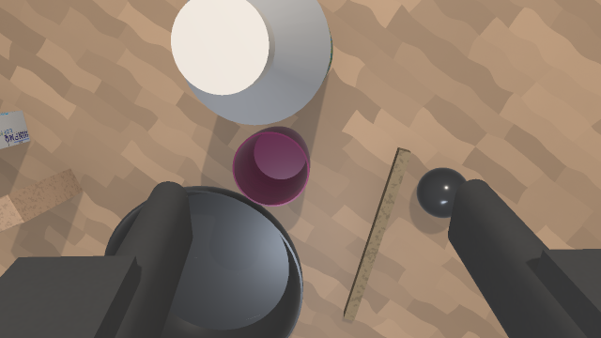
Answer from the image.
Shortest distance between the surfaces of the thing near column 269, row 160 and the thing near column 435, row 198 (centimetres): 7.5 cm
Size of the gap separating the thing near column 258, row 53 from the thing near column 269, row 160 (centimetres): 1.5 cm
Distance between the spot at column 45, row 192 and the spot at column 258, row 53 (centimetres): 23.7 cm
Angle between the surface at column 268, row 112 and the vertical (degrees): 30 deg
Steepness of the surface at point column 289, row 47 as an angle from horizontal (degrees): 60 deg
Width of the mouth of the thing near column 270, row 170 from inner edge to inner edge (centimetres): 4.6 cm
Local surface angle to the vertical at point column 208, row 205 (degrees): 90 deg
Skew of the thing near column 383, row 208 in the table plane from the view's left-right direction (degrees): 76 deg
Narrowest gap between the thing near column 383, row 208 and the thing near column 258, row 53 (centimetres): 7.0 cm
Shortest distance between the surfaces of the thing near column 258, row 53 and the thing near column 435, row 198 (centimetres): 9.3 cm
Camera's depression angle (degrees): 74 deg
